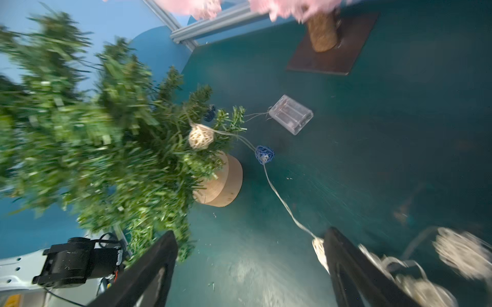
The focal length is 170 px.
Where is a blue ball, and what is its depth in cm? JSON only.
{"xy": [264, 152], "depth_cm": 27.6}
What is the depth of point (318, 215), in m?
0.26
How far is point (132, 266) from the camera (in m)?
0.07
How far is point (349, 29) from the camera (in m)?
0.36
